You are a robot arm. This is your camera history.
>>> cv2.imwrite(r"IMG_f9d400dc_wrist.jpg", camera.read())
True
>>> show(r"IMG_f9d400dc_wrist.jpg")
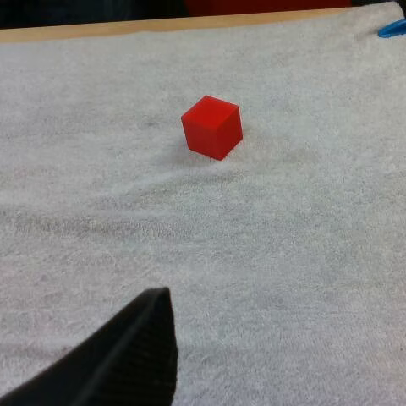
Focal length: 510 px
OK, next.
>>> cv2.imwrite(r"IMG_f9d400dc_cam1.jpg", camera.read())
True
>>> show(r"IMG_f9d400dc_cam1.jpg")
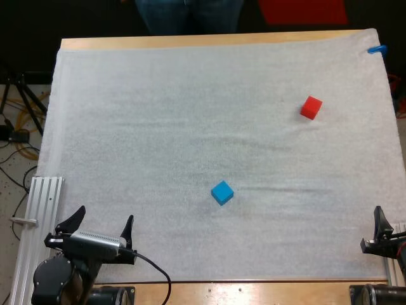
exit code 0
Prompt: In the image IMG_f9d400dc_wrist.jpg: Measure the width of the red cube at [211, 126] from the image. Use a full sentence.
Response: The estimated width of the red cube at [211, 126] is 61 millimetres.

